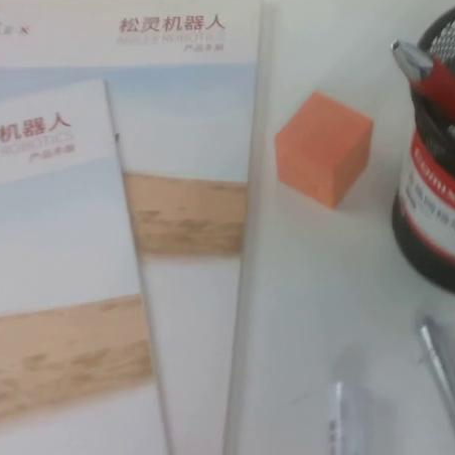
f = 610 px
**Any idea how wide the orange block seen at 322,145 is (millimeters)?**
49 millimeters.

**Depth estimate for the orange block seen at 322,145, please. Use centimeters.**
29.9 centimeters.

